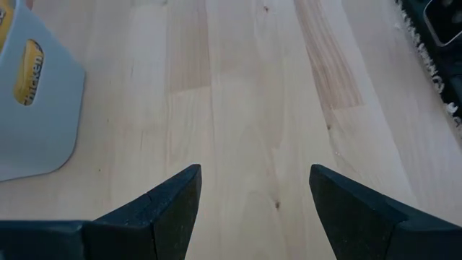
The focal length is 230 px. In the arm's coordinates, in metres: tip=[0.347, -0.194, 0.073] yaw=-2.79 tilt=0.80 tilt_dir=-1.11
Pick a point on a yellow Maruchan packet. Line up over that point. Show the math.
Yellow Maruchan packet: at (29, 71)
Going straight down, the gripper lands at: (257, 201)
Offset right in the image ~ -0.171 m
Offset up in the image ~ 0.089 m
Image right, in the arm's axes = (cos(yaw), sin(yaw)) = (cos(-2.79), sin(-2.79)) = (-0.939, -0.344)
Image up, in the arm's axes = (-sin(yaw), cos(yaw)) = (0.344, -0.939)
Move = offset right * image right + offset up * image up = -0.171 * (-0.939, -0.344) + 0.089 * (0.344, -0.939) = (0.191, -0.025) m
New position = tip + move = (0.347, -0.194) + (0.191, -0.025) = (0.538, -0.219) m
Distance to move = sqrt(0.191**2 + (-0.025)**2) = 0.193 m
Lined up already (within 0.02 m)? 0.193 >= 0.02, so no
